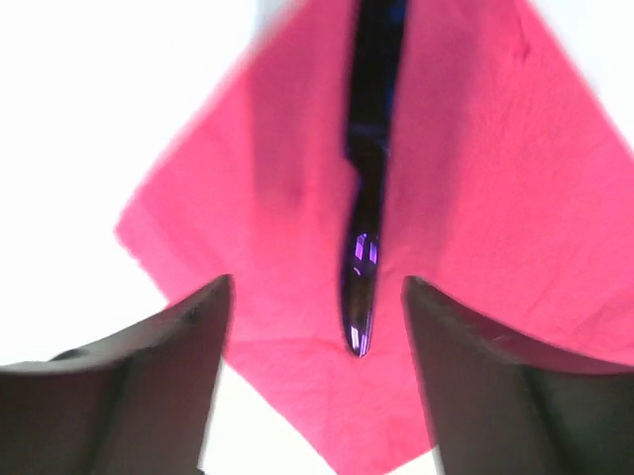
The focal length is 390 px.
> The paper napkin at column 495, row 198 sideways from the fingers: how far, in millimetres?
right: 70
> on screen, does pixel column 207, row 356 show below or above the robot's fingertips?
below
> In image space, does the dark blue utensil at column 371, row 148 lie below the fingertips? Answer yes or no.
no
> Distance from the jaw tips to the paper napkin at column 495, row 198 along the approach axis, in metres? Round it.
0.03
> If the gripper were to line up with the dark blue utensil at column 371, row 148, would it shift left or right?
right
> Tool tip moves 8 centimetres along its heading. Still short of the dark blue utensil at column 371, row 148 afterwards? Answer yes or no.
no
